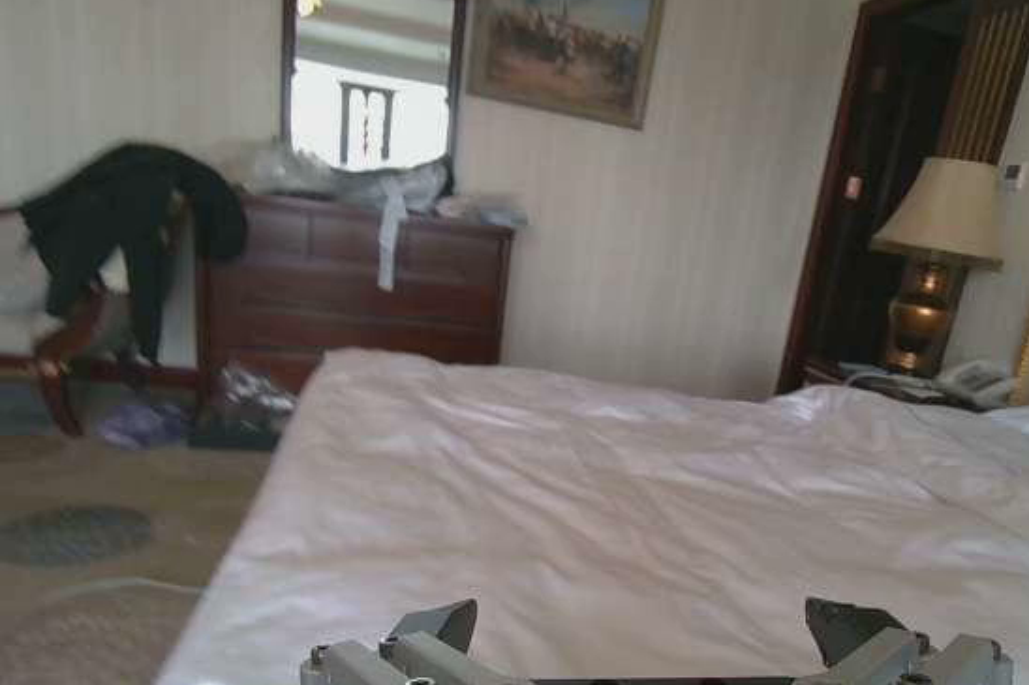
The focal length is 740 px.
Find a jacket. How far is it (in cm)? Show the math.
Location: (115, 205)
Edges: (61, 316), (188, 155)
Size in the image = sqrt((188 - 61)^2 + (316 - 155)^2) = 205 px
True size: about 68.1 cm
Distance = focal length * true size / size in the image = 740 * 68.1 / 205 = 245.8 cm
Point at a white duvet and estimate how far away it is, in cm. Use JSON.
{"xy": [631, 530], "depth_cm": 90.4}
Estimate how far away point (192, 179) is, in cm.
252.3
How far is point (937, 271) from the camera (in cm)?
255.8
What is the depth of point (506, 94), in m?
3.24
